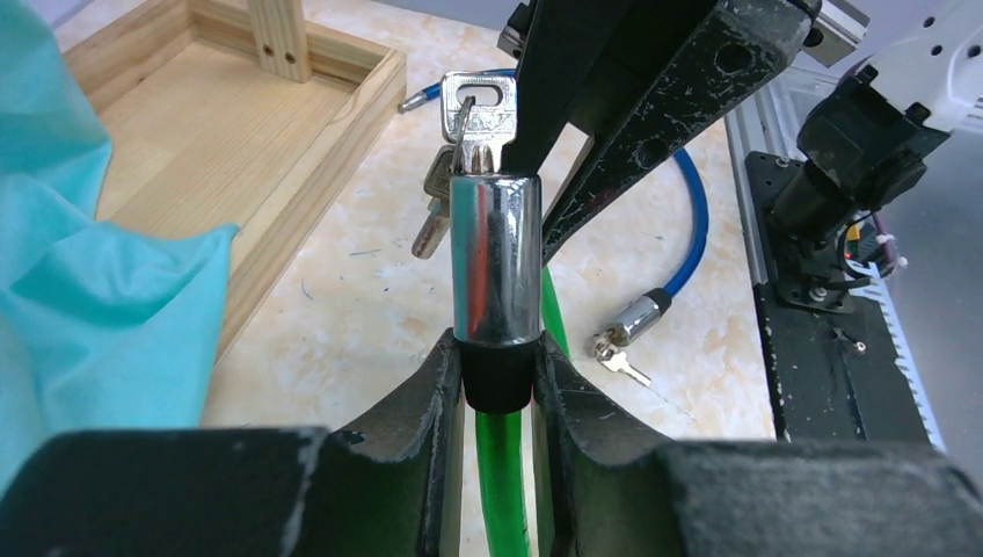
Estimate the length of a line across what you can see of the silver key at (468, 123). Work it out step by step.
Real size ≈ 1.8 cm
Endpoints: (442, 123), (516, 123)
Size in the image = 516 - 442 = 74 px
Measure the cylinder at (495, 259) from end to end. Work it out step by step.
Real size ≈ 3.9 cm
Endpoints: (495, 175), (495, 346)
Size in the image = 346 - 175 = 171 px
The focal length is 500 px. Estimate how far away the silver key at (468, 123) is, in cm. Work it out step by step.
Depth = focal length · real size / size in the image = 500 · 1.8 / 74 = 12.2 cm
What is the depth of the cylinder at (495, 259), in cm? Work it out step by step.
Depth = focal length · real size / size in the image = 500 · 3.9 / 171 = 11.4 cm
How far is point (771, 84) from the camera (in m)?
0.639
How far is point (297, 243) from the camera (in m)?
0.383
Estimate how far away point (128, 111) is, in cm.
43.6
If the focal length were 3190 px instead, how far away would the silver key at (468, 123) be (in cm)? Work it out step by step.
Depth = focal length · real size / size in the image = 3190 · 1.8 / 74 = 77.6 cm
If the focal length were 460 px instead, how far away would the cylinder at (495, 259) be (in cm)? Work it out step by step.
Depth = focal length · real size / size in the image = 460 · 3.9 / 171 = 10.5 cm
